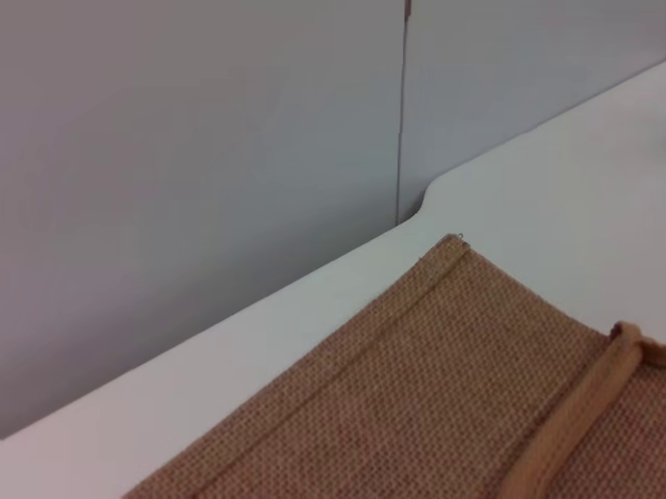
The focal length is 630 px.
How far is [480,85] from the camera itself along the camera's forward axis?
430 millimetres

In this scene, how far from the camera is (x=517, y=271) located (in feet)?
1.138

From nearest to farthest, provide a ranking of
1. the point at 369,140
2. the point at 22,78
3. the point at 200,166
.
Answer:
the point at 22,78
the point at 200,166
the point at 369,140

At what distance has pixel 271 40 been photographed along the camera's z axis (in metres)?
0.300

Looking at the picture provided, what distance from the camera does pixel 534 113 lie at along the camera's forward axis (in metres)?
0.498

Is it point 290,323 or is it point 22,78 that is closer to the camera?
point 22,78

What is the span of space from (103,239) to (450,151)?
0.818 ft

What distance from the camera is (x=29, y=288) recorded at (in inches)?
11.02

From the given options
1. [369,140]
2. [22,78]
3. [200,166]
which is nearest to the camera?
[22,78]

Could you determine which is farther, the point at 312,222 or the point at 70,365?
the point at 312,222

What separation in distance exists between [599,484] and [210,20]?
24.1 centimetres

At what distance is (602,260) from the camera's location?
35.4 cm

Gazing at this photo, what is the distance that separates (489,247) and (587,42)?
238 millimetres

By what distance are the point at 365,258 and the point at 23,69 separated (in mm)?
198

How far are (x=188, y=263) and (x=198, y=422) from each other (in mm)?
94

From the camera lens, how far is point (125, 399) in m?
0.279

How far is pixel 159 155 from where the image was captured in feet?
0.949

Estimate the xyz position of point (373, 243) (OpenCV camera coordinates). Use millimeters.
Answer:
(28, -5, 375)

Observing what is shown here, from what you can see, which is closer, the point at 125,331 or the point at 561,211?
the point at 125,331

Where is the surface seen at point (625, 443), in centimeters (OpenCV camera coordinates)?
(11.6, 7.4, 24.8)

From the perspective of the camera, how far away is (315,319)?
1.046ft

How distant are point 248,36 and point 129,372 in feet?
0.536

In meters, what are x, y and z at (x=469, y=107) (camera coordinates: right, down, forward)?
(0.098, -0.099, 0.434)
